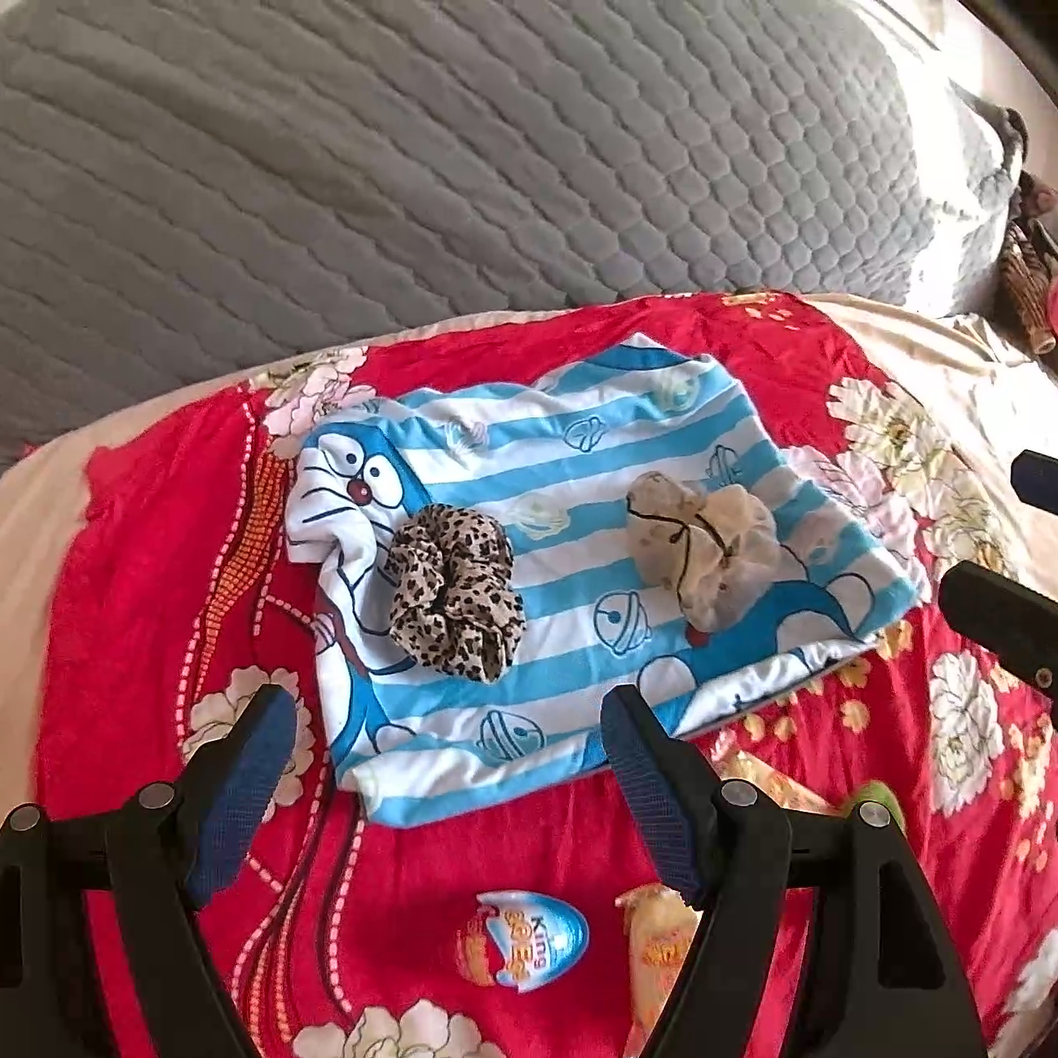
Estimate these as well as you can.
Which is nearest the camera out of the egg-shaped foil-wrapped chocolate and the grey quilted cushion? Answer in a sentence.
The egg-shaped foil-wrapped chocolate is nearer the lens.

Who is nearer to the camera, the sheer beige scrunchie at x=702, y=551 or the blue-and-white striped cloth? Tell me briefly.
The sheer beige scrunchie, it seems.

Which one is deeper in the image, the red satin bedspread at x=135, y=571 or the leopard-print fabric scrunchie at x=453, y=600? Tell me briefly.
The red satin bedspread, by depth.

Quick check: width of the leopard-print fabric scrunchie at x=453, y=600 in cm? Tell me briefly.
The leopard-print fabric scrunchie at x=453, y=600: about 6.6 cm.

